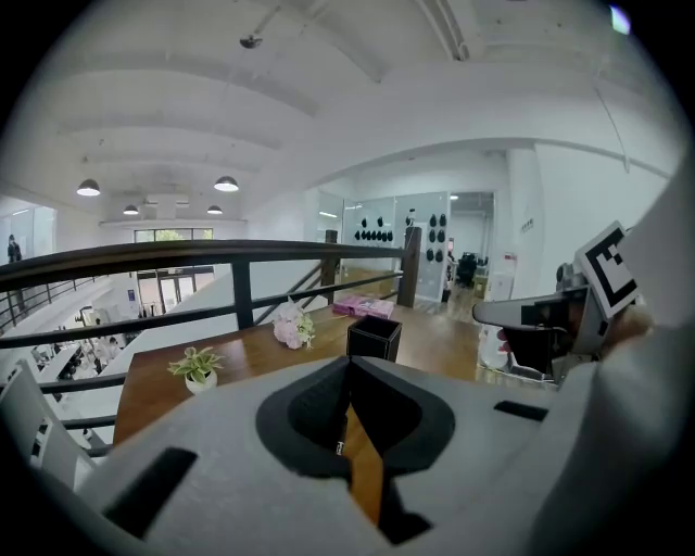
Estimate how far from the lens the surface at (x=438, y=386) is.
About 0.2 feet.
From this vantage point, how far off is the surface at (x=336, y=163)?
I'd estimate 7.4 feet.
What's the camera's distance to the surface at (x=487, y=266)?
I'd say 11.0 feet.
Please report the distance between the lens and the surface at (x=225, y=365).
Roughly 1.0 feet from the viewpoint.
is the camera less than 4 feet away from the surface at (x=447, y=192)
No
Along the viewing direction, how far away is the surface at (x=340, y=219)?
Looks like 14.5 feet.
In this picture, how far from the camera is the surface at (x=289, y=194)?
Around 11.0 feet.
